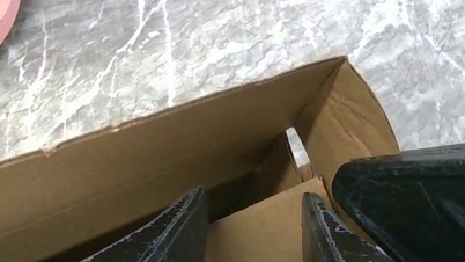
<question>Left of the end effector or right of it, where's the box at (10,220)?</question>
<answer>Left</answer>
